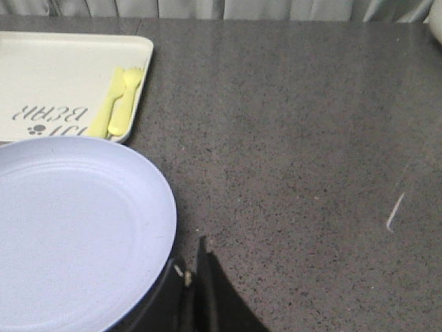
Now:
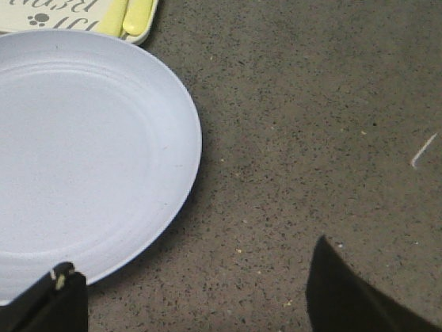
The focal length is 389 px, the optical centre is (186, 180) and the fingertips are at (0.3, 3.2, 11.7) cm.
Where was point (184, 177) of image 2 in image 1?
[164, 247]
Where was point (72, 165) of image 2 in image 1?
[67, 245]
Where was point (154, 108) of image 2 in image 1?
[136, 192]
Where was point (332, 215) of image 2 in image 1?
[296, 269]
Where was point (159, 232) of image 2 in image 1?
[141, 296]
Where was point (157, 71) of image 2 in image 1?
[138, 163]
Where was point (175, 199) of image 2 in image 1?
[156, 266]
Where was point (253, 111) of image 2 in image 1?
[222, 187]
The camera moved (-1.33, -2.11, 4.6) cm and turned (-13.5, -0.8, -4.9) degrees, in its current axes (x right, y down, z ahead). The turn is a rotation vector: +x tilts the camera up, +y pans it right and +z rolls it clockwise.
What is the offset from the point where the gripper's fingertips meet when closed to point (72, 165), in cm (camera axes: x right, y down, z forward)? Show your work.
Same point in image 1: (67, 245)
Lens distortion: small
Without the rotation = (67, 245) rotated by (13.5, 0.8, 4.9) degrees = (73, 143)
Disparity in y = 143 - 165 = -22 px
Pixels from centre = 143 - 180 = -37 px
Depth = (focal length × move down - pixels from centre × move ahead) / disparity = (389 × (-2.11) - (-37) × 4.6) / (-22) = (-820.79 - (-170.2)) / (-22) = -650.59 / (-22) = 29.6 cm
Right of the camera = (x - centre x) × depth / focal length = (72 - 186) × 29.6 / 389 = -8.7 cm
Down from the camera = (y - centre y) × depth / focal length = (165 - 180) × 29.6 / 389 = -1.1 cm
From the fingertips = (right, down, depth) - fingertips = (-8.7, -1.1, 29.6) - (0.3, 3.2, 11.7) = (-9.0, -4.3, 17.9) cm
Would the fingertips close on that exact spot? no
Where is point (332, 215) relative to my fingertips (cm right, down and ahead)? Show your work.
Same point in image 1: (296, 269)
Lens distortion: small
Without the rotation = (296, 269) rotated by (13.5, 0.8, 4.9) degrees = (295, 185)
Disparity in x = 295 - 332 = -37 px
Pixels from centre = 295 - 186 = 109 px
Depth = (focal length × move right - pixels from centre × move ahead) / disparity = (389 × (-1.33) - 109 × 4.6) / (-37) = (-517.37 - 501.4) / (-37) = -1018.77 / (-37) = 27.5 cm
Right of the camera ≈ 10.2 cm
Down from the camera ≈ 2.5 cm
From the fingertips = (right, down, depth) - fingertips = (10.2, 2.5, 27.5) - (0.3, 3.2, 11.7) = (9.9, -0.7, 15.8) cm
Would the fingertips close on that exact spot? no
